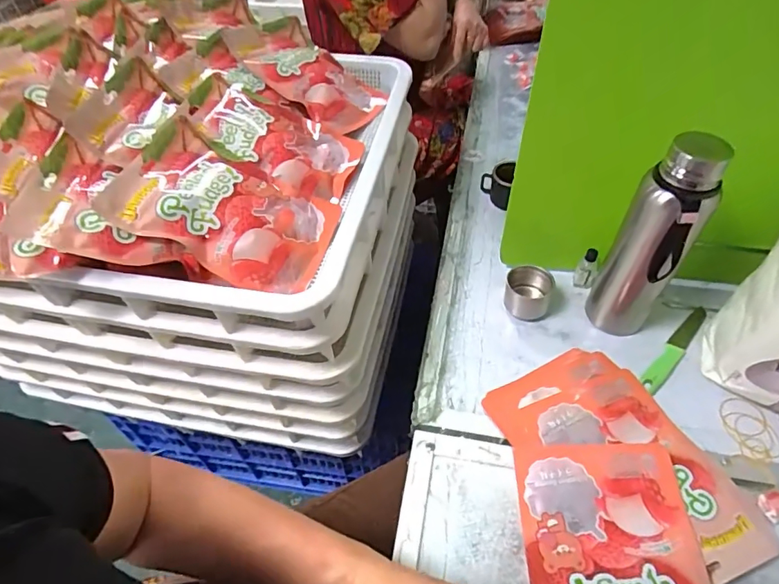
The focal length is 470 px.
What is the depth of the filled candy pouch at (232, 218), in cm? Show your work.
Edges: (109, 183), (321, 261)
Actual size ≈ 24.1 cm
Size in the image = √((321 - 109)² + (261 - 183)²) = 226 px
Distance from the camera = focal length · actual size / size in the image = 470 · 24.1 / 226 = 50.1 cm
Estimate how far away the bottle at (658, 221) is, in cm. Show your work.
Edges: (717, 136), (597, 328)
Actual size ≈ 26.3 cm
Size in the image = √((717 - 597)² + (328 - 136)²) = 226 px
Distance from the camera = focal length · actual size / size in the image = 470 · 26.3 / 226 = 54.7 cm
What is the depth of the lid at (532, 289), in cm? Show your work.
Edges: (529, 265), (529, 321)
Actual size ≈ 7.8 cm
Size in the image = 321 - 265 = 56 px
Distance from the camera = focal length · actual size / size in the image = 470 · 7.8 / 56 = 65.5 cm
